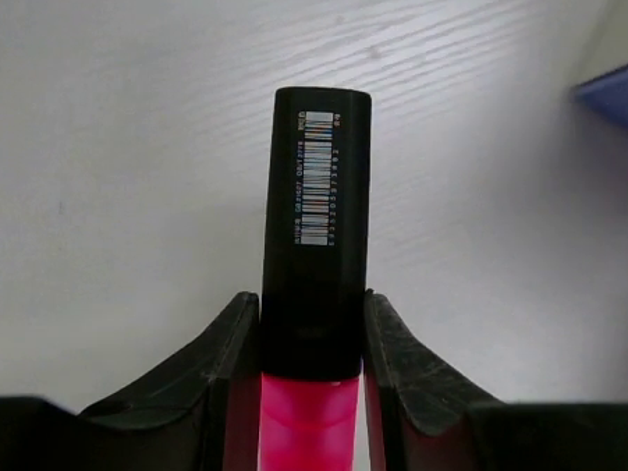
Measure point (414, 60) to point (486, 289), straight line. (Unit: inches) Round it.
4in.

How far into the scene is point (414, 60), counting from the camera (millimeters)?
234mm.

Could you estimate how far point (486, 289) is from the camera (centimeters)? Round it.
24cm.

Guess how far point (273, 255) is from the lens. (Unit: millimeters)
141mm.

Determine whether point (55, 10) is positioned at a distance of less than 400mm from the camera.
Yep.

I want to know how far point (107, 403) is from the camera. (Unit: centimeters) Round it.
8cm.

